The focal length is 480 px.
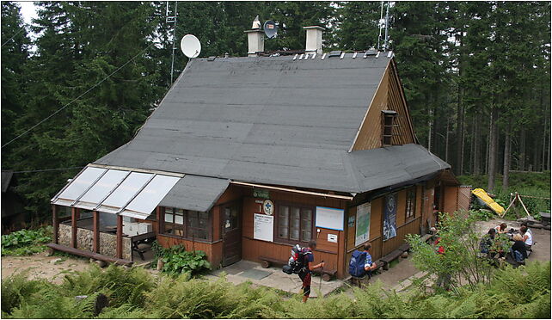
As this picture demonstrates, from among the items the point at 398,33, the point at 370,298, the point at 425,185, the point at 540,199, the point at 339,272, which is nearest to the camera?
the point at 370,298

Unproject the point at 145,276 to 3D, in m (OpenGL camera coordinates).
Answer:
(-2.35, -2.10, -8.66)

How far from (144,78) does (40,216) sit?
9.68m

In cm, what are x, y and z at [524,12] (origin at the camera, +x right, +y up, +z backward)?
(1260, 746, -2433)

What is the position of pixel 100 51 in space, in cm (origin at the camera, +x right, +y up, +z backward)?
(-870, 538, -2377)

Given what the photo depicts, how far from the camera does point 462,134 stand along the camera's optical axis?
34.2m

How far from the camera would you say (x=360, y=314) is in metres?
7.12

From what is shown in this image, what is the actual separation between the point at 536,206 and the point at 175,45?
70.2 feet

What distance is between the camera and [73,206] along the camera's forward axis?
14.0 meters

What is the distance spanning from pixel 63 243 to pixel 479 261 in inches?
469

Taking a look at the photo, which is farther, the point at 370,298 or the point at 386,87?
the point at 386,87

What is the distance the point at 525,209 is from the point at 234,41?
65.3 ft

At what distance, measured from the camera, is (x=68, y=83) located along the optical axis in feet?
81.7

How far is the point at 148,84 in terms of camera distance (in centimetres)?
2373

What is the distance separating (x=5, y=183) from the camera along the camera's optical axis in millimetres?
23609

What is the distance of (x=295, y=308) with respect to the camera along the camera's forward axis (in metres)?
6.86

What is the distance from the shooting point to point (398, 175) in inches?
562

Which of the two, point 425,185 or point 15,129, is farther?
point 15,129

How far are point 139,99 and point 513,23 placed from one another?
1958 centimetres

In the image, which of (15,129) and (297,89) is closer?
(297,89)

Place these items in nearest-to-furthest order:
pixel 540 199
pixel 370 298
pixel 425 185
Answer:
pixel 370 298
pixel 425 185
pixel 540 199

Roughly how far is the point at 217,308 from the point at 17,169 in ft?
70.1

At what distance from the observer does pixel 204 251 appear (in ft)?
43.0
